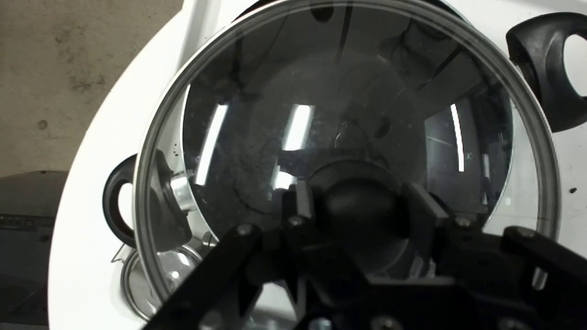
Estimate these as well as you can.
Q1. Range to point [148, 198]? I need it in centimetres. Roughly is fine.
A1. 21cm

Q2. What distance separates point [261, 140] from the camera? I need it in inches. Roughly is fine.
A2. 8in

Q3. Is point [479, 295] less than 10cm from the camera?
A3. yes

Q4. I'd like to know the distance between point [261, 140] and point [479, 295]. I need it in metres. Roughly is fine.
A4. 0.15m

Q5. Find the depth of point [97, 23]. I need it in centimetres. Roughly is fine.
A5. 119cm

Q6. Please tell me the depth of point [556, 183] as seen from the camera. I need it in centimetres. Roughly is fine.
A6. 20cm

